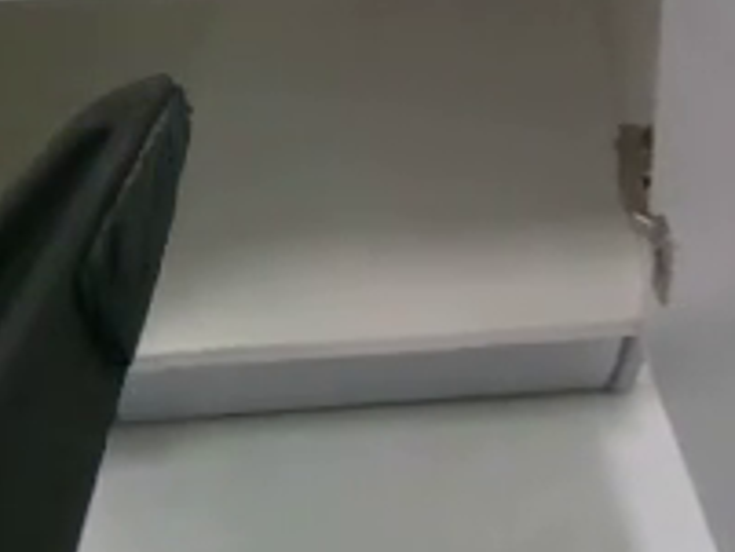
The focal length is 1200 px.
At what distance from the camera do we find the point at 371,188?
2.358 feet

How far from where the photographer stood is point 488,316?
0.68 metres

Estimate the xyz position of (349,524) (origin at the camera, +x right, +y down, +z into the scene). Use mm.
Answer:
(-7, 146, 734)

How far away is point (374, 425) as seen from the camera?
76.4 centimetres

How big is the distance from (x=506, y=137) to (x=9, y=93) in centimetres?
31.2

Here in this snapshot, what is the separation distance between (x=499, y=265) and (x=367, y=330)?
0.08 metres

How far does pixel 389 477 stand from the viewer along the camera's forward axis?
29.33 inches

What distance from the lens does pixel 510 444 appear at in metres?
0.74

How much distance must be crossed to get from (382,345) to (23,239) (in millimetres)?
587

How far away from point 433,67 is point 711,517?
0.34 m

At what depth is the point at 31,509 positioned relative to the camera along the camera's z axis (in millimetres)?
91

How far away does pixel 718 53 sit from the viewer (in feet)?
1.46

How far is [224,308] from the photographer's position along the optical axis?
706 millimetres

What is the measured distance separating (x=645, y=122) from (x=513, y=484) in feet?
0.81

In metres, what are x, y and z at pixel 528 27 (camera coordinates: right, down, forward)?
(0.107, -0.165, 0.769)

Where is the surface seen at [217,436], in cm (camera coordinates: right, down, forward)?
(-9.0, 9.9, 78.5)

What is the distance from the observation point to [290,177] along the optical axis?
2.408 ft
